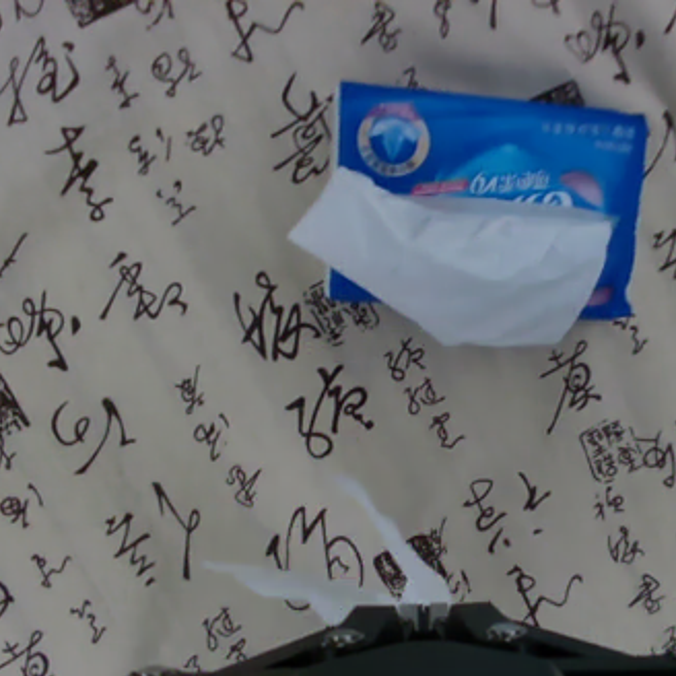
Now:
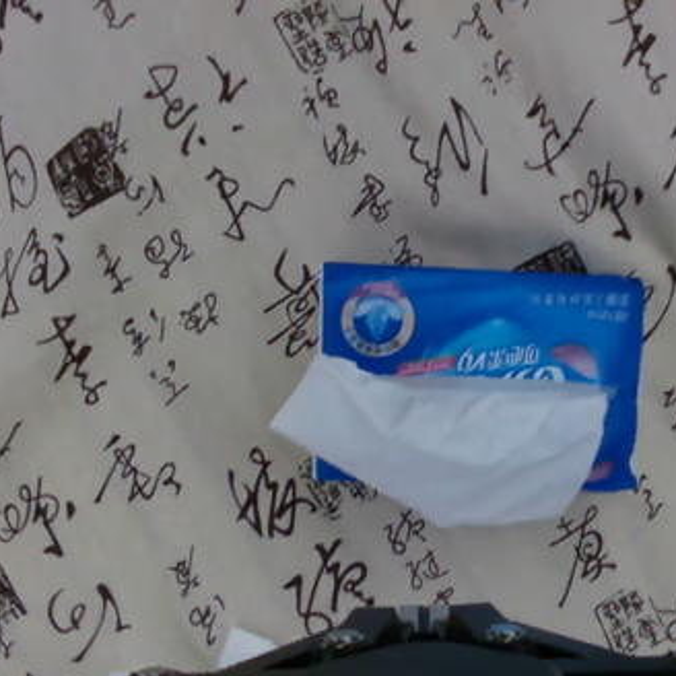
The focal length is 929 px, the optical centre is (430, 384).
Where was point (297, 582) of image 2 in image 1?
[300, 404]
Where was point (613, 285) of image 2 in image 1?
[619, 118]
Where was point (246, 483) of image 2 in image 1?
[251, 306]
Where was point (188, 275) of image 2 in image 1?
[195, 95]
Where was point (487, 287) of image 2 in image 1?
[500, 111]
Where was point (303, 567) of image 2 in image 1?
[306, 390]
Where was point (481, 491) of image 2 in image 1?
[488, 308]
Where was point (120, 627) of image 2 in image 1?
[124, 441]
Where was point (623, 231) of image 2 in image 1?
[623, 75]
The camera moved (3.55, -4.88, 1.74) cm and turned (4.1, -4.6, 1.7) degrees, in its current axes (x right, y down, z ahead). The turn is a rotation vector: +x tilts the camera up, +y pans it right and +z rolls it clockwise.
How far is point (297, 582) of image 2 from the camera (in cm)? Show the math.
In image 1: (300, 404)
Lens distortion: small
With the camera's turn undone = (300, 404) rotated by (-4.1, 4.6, -1.7) degrees = (377, 473)
Shift in y = 473 - 582 = -109 px
Pixels from centre = 473 - 384 = 89 px
Depth = (focal length × move down - pixels from centre × move ahead) / shift = (929 × (-4.88) - 89 × 1.74) / (-109) = (-4533.52 - 154.86) / (-109) = -4688.38 / (-109) = 43.0 cm
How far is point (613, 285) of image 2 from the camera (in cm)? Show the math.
In image 1: (619, 118)
Lens distortion: small
With the camera's turn undone = (619, 118) rotated by (-4.1, 4.6, -1.7) degrees = (687, 178)
Shift in y = 178 - 285 = -107 px
Pixels from centre = 178 - 384 = -206 px
Depth = (focal length × move down - pixels from centre × move ahead) / shift = (929 × (-4.88) - (-206) × 1.74) / (-107) = (-4533.52 - (-358.44)) / (-107) = -4175.08 / (-107) = 39.0 cm
